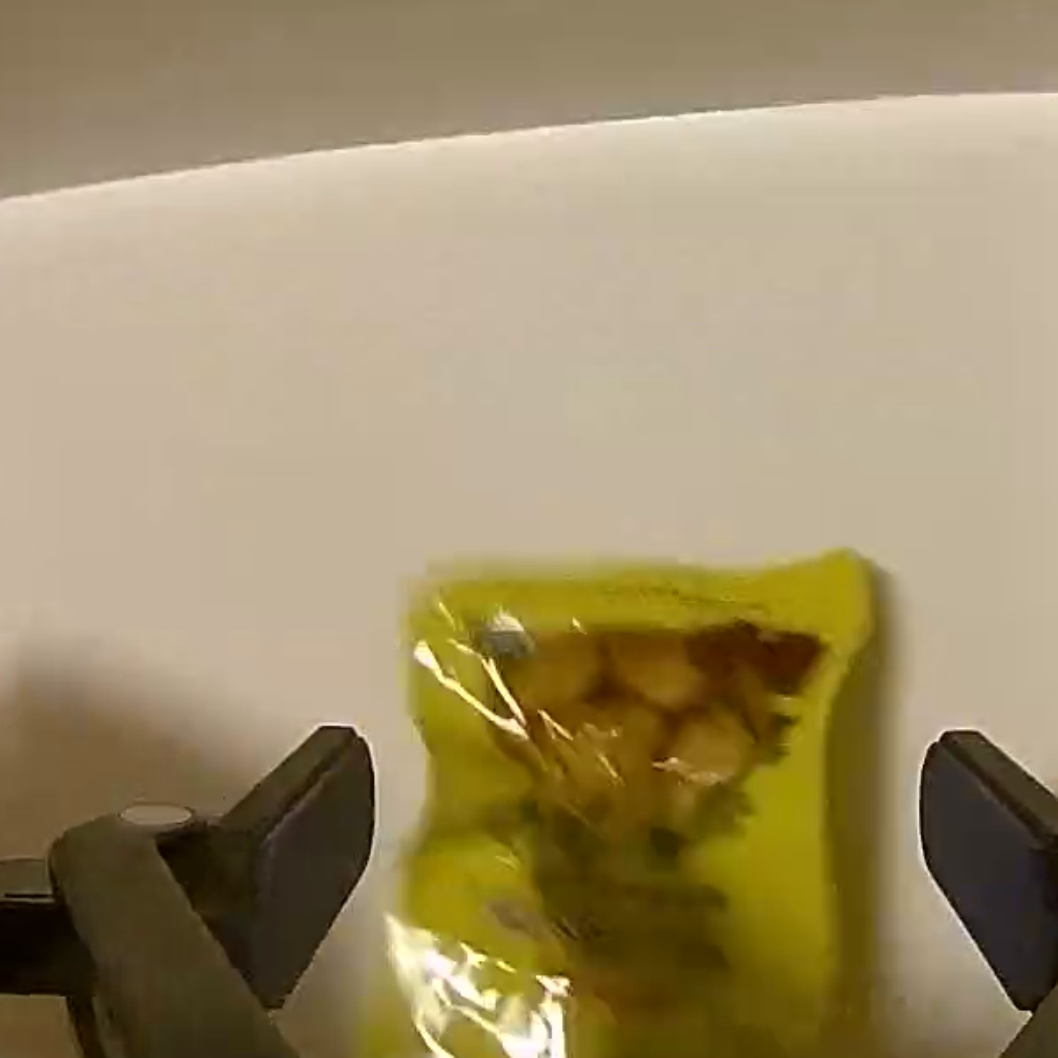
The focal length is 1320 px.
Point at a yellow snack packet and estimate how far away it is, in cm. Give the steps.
Location: (615, 895)
Edges: (427, 812), (830, 849)
Size in the image = √((830 - 427)² + (849 - 812)²) = 405 px
Actual size ≈ 6.5 cm
Distance = focal length × actual size / size in the image = 1320 × 6.5 / 405 = 21.2 cm
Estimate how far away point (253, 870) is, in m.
0.102
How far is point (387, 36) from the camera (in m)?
0.256
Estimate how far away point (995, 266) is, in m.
0.243
